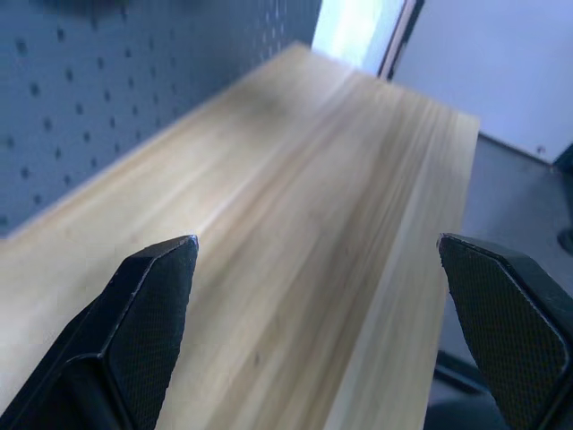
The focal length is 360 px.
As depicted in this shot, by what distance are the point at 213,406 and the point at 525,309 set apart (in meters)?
0.181

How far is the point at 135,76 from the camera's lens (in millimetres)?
268

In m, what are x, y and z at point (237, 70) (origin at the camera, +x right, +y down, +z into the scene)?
(-0.055, -0.167, 0.403)

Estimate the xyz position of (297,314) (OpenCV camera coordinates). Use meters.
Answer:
(0.009, 0.069, 0.243)

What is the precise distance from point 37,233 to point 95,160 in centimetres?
6.7

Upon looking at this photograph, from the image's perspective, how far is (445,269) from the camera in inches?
4.02

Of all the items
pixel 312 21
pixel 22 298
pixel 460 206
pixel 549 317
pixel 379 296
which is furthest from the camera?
pixel 312 21

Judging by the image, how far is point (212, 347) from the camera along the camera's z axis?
0.714 feet

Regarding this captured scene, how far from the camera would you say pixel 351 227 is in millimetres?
303

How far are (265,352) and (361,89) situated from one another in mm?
387

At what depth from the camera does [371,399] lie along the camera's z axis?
0.215 metres

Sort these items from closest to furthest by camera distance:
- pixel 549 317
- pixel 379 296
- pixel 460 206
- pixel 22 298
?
1. pixel 549 317
2. pixel 22 298
3. pixel 379 296
4. pixel 460 206

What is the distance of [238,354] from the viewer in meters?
0.218

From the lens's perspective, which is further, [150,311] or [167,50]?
[167,50]

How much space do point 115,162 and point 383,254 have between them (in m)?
0.237

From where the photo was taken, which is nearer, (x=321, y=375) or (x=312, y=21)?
(x=321, y=375)

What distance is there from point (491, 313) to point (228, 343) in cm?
17.6

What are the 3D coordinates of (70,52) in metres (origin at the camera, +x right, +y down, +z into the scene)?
(-0.131, -0.100, 0.213)

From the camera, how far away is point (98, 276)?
9.10 inches

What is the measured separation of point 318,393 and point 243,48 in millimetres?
352

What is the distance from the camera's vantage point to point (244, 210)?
292mm

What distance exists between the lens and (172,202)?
284mm

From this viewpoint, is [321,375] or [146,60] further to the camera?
[146,60]
